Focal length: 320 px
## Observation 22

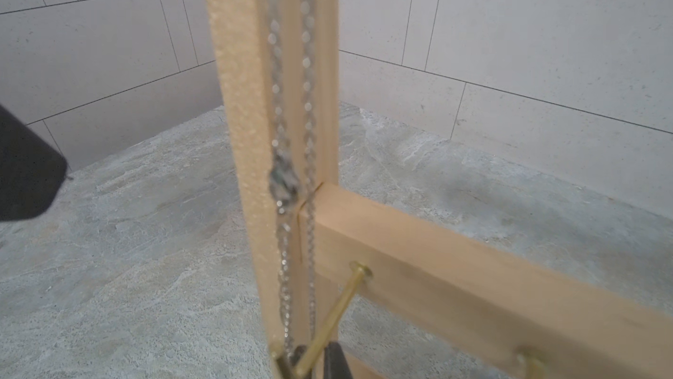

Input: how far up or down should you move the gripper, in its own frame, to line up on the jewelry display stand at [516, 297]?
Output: A correction of 37mm up.
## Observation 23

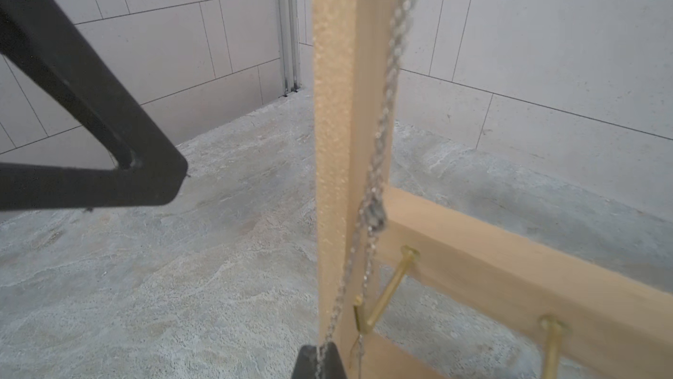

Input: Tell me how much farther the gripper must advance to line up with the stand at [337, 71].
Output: Roughly 19mm.
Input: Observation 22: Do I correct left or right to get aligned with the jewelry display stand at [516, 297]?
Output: Easy: right.
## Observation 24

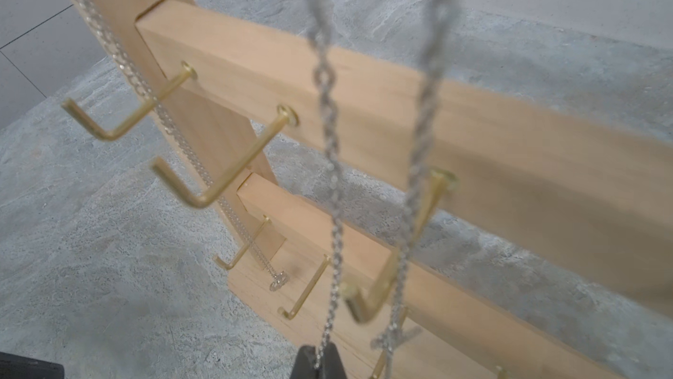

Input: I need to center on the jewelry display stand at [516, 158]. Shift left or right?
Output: Going by the photo, right.
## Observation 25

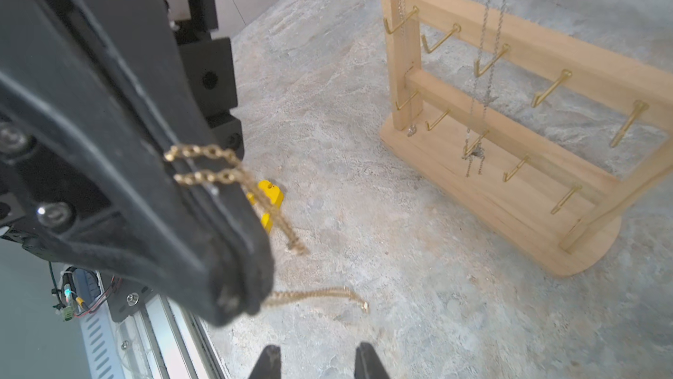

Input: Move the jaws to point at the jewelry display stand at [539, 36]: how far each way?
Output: Move 144mm to the right and 70mm up to align with the jewelry display stand at [539, 36].
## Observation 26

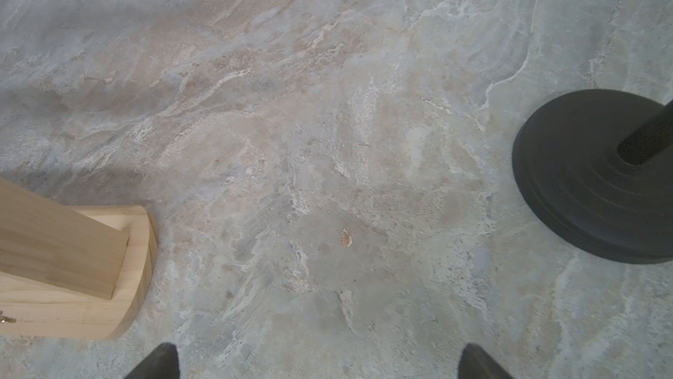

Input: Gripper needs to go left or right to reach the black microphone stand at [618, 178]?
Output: Right, that's it.
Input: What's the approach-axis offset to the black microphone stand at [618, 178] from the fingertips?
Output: Looks like 113mm.
